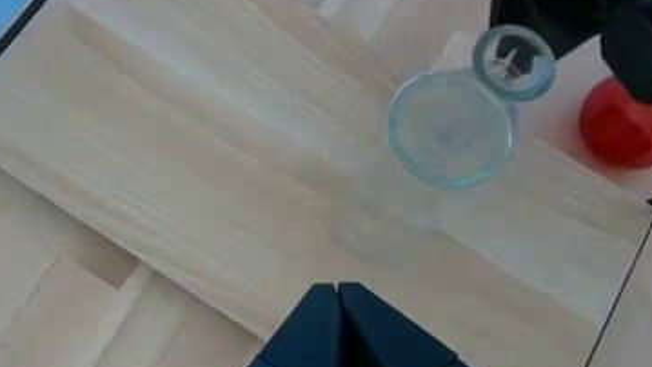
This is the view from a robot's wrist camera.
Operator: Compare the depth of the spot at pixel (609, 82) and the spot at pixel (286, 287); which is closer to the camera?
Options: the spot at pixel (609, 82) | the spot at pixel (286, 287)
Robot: the spot at pixel (286, 287)
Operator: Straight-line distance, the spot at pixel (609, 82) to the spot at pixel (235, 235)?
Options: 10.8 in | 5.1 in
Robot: 10.8 in
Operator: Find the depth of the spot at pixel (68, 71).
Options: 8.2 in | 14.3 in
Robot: 14.3 in
